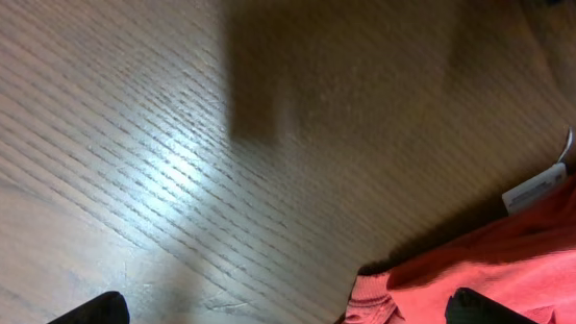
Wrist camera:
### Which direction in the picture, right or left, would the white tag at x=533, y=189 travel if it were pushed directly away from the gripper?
Right.

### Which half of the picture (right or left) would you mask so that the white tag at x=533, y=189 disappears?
Right.

